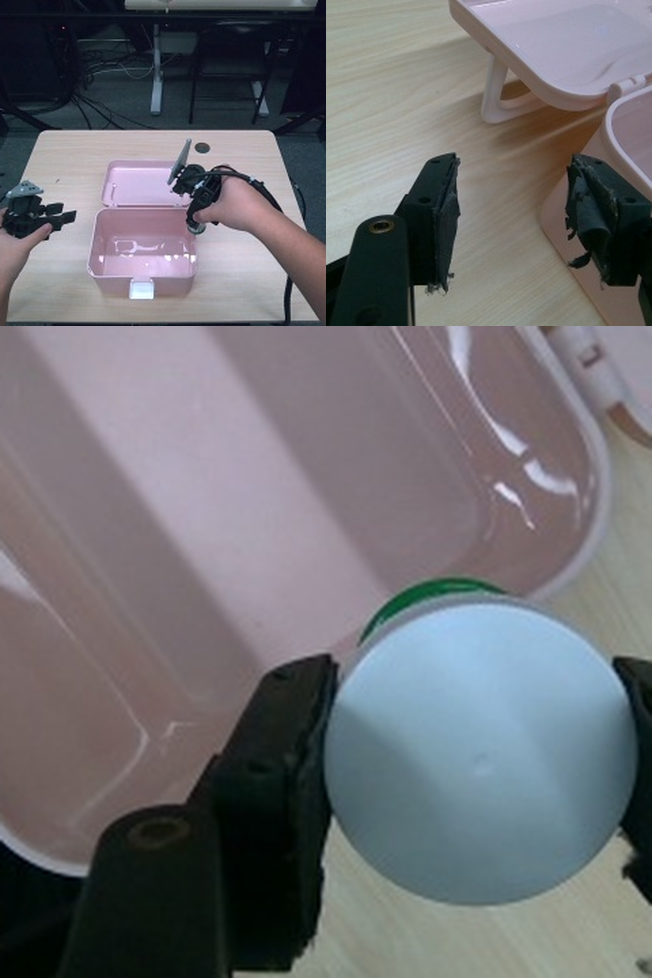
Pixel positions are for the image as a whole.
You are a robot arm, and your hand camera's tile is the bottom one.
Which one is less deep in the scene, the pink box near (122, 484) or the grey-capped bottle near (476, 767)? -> grey-capped bottle
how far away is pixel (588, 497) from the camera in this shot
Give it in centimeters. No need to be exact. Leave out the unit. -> 15
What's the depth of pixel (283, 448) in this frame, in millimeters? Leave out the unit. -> 272
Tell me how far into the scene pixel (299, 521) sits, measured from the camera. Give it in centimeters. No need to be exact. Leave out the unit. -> 27
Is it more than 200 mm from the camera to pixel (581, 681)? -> No.
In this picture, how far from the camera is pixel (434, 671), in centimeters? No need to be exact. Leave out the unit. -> 9
